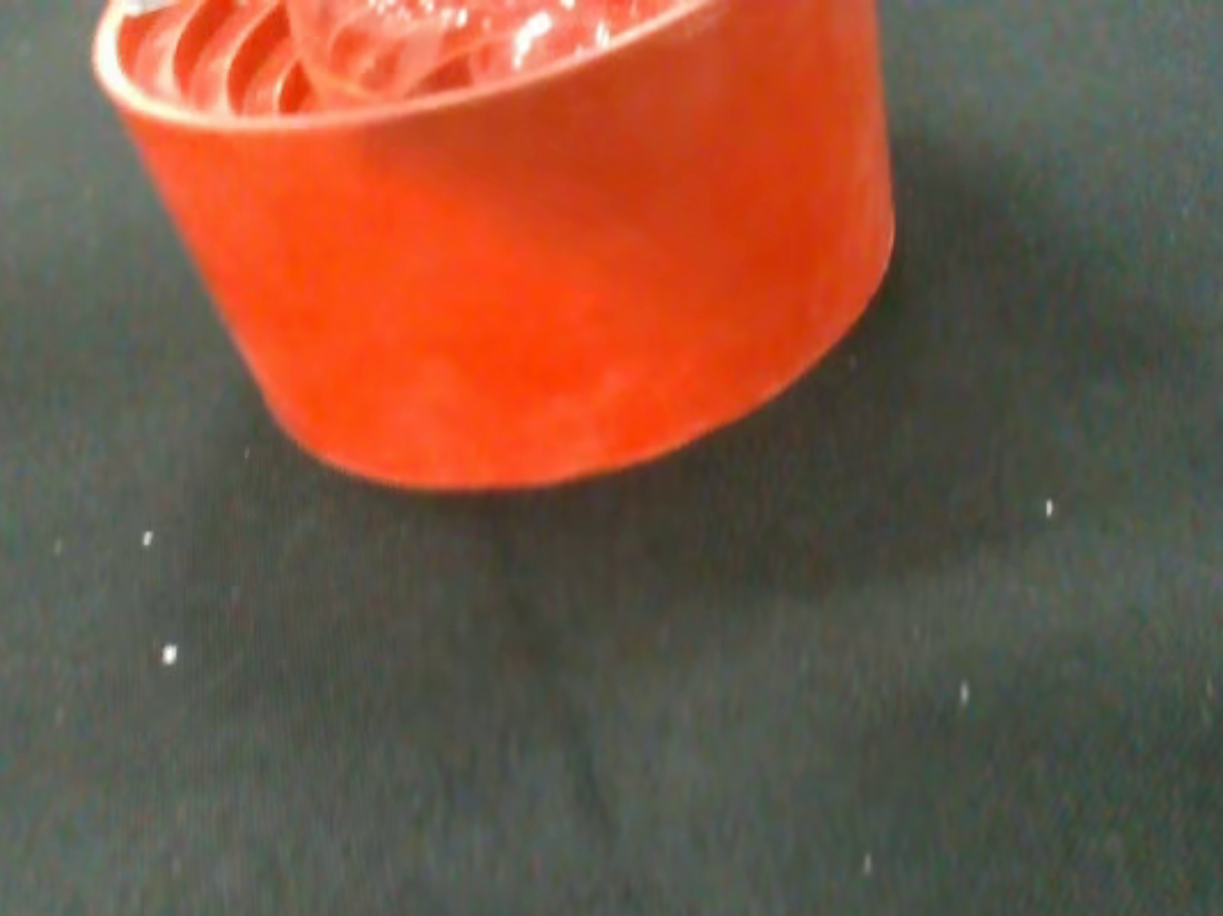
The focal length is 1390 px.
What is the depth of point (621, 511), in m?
0.163
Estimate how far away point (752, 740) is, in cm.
13.6
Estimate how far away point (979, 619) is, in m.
0.140
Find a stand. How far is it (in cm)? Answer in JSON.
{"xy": [525, 250], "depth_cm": 14.9}
